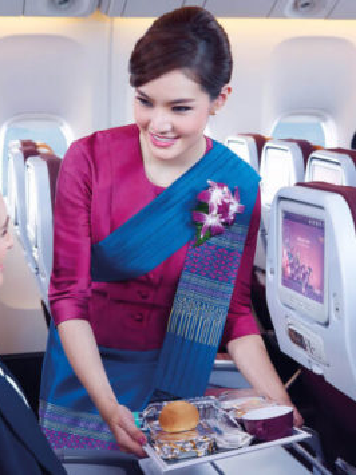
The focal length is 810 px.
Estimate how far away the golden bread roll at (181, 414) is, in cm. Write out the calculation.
Edge pixels: (158, 416), (200, 416)
Actual size ≈ 8.2 cm
Size in pixels = 200 - 158 = 42 px
Distance from the camera = focal length × actual size / size in pixels = 810 × 8.2 / 42 = 158.1 cm
